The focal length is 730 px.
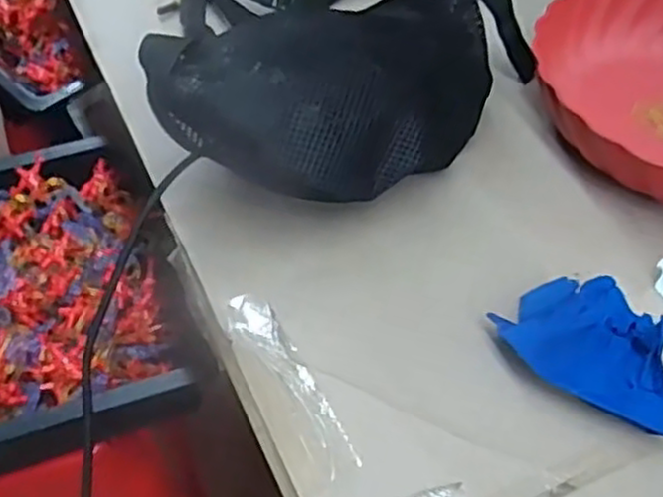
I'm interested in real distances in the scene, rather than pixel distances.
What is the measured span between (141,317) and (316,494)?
0.334 m

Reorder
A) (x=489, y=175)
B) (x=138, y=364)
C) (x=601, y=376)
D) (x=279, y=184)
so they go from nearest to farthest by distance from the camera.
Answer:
1. (x=601, y=376)
2. (x=279, y=184)
3. (x=489, y=175)
4. (x=138, y=364)

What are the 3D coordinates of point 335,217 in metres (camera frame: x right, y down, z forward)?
(0.002, -0.020, 0.493)

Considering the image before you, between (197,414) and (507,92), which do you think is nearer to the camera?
(507,92)

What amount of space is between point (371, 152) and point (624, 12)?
0.299 m

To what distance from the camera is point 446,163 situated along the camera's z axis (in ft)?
1.703

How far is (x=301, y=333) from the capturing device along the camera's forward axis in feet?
1.455

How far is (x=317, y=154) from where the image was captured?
0.443 m

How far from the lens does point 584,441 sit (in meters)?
0.391

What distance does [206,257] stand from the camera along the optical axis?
0.469 meters

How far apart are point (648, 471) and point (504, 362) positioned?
0.307 feet

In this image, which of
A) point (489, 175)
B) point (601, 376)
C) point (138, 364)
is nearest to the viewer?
point (601, 376)

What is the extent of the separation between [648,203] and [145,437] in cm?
49.4

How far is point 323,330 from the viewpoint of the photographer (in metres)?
0.446

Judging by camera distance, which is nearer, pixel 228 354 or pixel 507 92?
pixel 228 354

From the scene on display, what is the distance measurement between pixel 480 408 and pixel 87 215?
0.485 metres

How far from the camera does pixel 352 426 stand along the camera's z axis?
0.401 m

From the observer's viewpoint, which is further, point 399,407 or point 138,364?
point 138,364

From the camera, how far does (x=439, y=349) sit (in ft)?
1.426

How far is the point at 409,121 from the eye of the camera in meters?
0.457

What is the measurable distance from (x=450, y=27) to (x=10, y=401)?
1.497 ft

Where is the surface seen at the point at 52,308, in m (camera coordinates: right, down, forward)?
(-0.254, 0.055, 0.663)

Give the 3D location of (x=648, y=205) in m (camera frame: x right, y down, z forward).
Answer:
(0.218, -0.029, 0.504)
